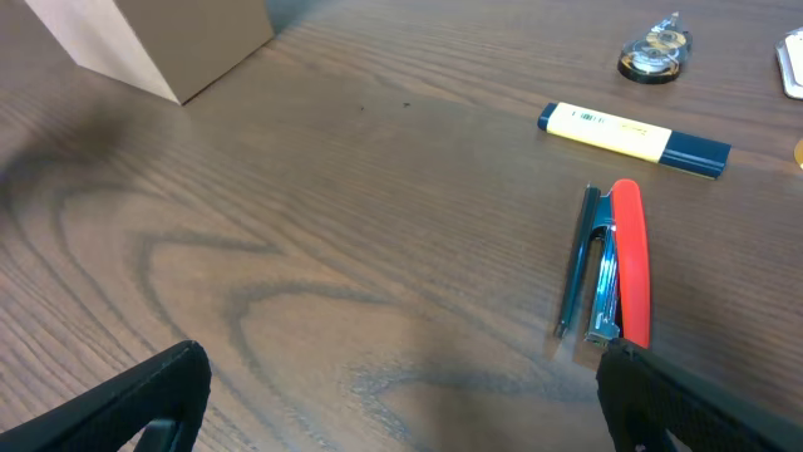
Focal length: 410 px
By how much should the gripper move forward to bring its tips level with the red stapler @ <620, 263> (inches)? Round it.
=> around 4 in
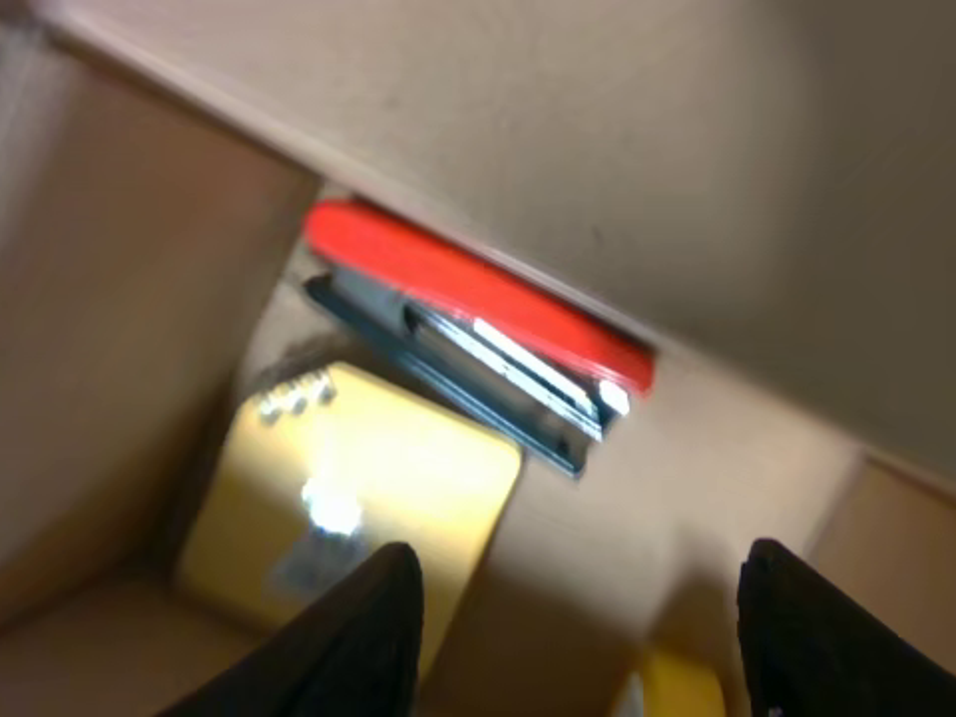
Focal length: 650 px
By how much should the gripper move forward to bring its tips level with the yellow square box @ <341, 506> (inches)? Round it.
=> around 3 in
